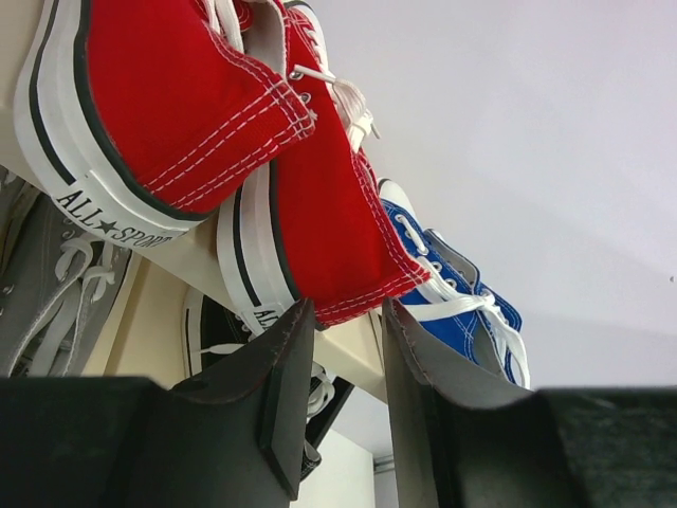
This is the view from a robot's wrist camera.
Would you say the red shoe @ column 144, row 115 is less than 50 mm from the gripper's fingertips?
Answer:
nope
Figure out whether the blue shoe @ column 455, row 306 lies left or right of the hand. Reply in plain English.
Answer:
The side of the gripper that the blue shoe @ column 455, row 306 is on is the right.
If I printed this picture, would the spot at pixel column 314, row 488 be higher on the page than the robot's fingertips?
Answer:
Nope.
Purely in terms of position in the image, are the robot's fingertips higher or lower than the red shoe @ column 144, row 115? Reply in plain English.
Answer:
In the image, the robot's fingertips appear lower than the red shoe @ column 144, row 115.
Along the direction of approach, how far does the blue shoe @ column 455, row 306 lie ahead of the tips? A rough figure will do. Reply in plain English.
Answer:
The along-axis distance from the fingertips to the blue shoe @ column 455, row 306 works out to 69 mm.
